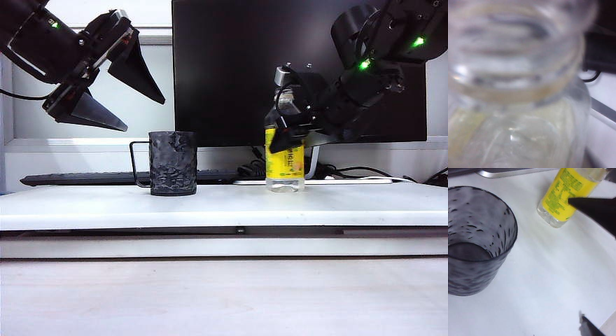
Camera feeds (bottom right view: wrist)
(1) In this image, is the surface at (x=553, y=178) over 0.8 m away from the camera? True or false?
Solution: False.
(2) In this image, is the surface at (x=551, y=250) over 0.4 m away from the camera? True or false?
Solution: False.
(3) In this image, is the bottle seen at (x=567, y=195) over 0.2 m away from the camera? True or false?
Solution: True.
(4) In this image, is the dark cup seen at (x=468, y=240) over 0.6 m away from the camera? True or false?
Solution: False.
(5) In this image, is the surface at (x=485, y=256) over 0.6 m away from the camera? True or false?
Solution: False.
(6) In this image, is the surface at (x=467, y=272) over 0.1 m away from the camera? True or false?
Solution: True.
